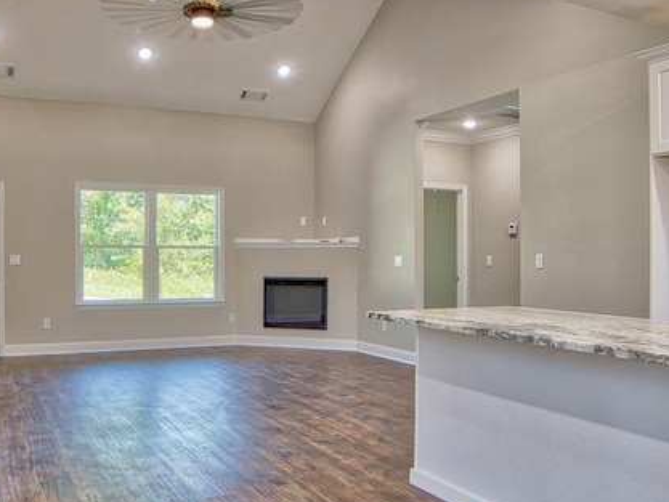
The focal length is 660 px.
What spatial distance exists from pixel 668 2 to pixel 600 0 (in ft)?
1.15

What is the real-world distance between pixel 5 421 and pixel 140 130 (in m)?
4.30

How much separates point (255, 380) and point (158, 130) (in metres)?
3.59

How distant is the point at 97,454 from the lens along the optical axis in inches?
144

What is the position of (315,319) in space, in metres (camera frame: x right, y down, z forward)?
(-0.24, 0.84, 8.07)

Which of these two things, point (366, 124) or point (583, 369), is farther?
point (366, 124)

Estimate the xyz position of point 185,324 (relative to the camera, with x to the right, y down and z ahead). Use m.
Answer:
(-1.83, 0.90, 8.01)

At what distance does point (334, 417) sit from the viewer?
15.1 ft

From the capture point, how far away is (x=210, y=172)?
8162mm

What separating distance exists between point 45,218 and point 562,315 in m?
5.98

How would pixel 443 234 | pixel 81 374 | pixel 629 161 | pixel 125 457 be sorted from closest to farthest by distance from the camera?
pixel 125 457, pixel 629 161, pixel 81 374, pixel 443 234

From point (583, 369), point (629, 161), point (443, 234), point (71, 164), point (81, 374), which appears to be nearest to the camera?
point (583, 369)

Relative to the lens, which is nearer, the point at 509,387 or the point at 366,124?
the point at 509,387

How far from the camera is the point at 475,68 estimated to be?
5869 mm

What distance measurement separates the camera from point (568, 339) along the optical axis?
229 centimetres

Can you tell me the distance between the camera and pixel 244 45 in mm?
7156

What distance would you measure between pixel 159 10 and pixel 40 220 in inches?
136

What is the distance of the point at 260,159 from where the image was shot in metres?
8.41

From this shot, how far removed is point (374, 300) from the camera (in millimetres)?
7352

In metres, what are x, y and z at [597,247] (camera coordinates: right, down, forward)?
(1.82, -0.02, 4.74)

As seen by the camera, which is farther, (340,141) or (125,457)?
(340,141)

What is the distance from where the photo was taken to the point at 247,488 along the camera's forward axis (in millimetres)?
3177

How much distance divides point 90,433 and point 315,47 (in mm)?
4967
